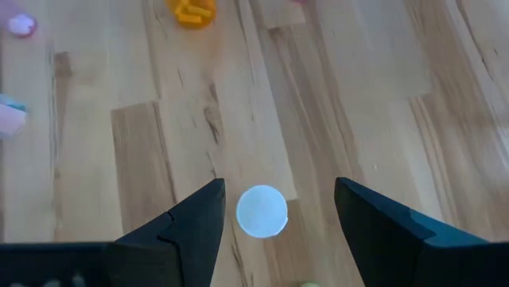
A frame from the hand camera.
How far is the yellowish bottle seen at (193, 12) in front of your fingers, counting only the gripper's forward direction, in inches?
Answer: 5.7 inches
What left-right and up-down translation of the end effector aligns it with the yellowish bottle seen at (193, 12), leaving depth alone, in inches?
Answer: left: 2.6 inches; up: 3.3 inches
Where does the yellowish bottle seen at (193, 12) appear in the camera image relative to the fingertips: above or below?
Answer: above
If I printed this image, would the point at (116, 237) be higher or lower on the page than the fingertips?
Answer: lower
